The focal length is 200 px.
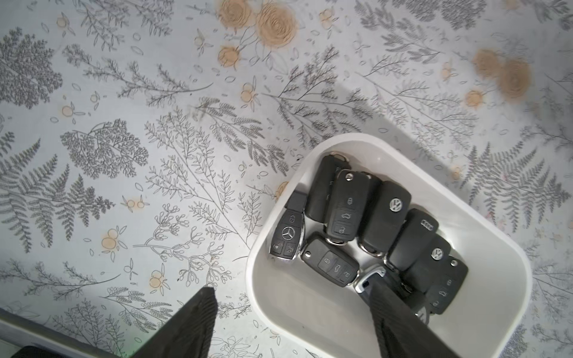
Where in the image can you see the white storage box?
(458,214)

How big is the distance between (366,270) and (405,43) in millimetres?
237

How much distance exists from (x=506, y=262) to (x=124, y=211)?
382 mm

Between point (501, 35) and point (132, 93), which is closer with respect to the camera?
point (132, 93)

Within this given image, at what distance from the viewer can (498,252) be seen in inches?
7.82

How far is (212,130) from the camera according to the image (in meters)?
0.20

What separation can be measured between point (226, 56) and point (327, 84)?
10.6 centimetres

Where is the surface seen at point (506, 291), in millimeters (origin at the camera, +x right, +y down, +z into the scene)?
(217, 104, 202)

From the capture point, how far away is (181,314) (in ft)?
0.25

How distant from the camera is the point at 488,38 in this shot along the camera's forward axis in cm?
22.6

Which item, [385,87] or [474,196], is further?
[474,196]

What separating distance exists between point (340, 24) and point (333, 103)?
2.95 inches

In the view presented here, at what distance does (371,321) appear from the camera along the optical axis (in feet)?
0.79

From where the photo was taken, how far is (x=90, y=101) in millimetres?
191

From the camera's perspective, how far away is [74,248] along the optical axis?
0.20m

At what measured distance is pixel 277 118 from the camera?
210mm

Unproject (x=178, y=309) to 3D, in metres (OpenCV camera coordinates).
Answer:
(-0.043, 0.046, 0.077)
